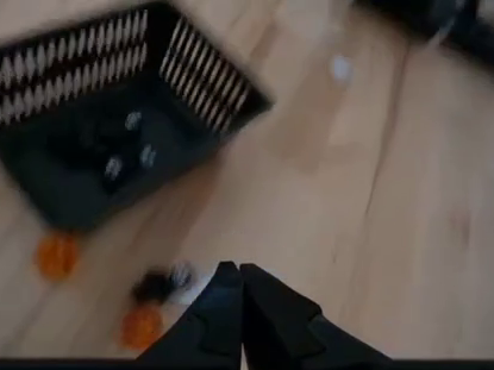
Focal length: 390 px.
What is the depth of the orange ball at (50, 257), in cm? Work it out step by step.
Real size ≈ 2.3 cm
Endpoints: (36, 257), (77, 257)
Apparent size = 77 − 36 = 41 px
Depth = focal length × real size ÷ apparent size = 390 × 2.3 ÷ 41 = 21.9 cm
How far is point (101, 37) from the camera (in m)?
0.244
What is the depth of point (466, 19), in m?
0.445
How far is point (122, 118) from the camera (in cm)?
26.8
